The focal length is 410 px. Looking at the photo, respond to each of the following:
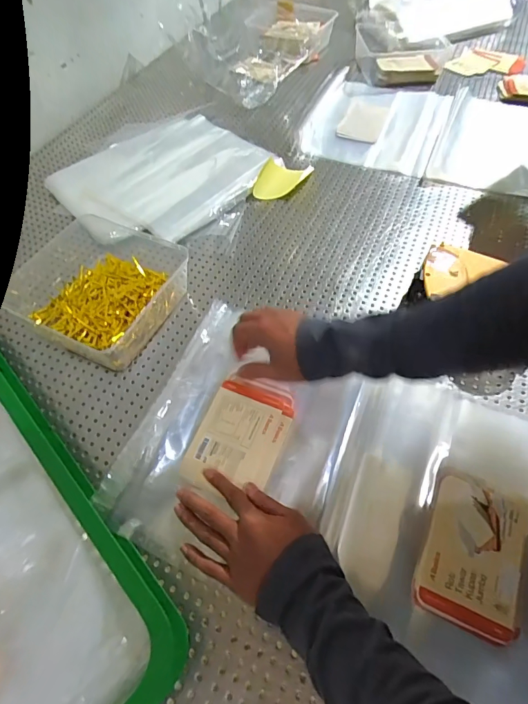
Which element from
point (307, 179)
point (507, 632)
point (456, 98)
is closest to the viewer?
point (507, 632)

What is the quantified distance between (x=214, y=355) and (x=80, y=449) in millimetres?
195

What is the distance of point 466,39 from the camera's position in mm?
1068

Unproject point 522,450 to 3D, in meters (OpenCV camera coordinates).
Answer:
(0.294, 0.112, 0.465)

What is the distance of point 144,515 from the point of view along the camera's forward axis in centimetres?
43.8

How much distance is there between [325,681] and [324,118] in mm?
929

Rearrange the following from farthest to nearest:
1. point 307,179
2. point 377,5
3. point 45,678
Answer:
point 377,5
point 307,179
point 45,678

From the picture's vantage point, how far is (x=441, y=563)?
40.3 centimetres

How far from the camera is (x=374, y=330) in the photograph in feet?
1.310

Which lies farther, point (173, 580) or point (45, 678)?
point (173, 580)

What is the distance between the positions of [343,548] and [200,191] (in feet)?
2.043

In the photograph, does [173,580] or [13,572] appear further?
[173,580]

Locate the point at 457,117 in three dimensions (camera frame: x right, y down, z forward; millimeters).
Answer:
(413, -500, 871)

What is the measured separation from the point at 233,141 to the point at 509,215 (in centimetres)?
52.6

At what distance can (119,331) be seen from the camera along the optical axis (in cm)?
55.7

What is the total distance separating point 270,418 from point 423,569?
0.221 meters

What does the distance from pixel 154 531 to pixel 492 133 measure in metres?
1.003

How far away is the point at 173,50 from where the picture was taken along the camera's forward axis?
97.4cm

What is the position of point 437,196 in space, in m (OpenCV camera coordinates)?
(0.320, -0.285, 0.752)

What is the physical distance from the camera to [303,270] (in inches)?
25.29

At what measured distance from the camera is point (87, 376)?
1.763ft

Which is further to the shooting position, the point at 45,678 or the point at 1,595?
the point at 1,595

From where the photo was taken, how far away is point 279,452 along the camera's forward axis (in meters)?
0.478
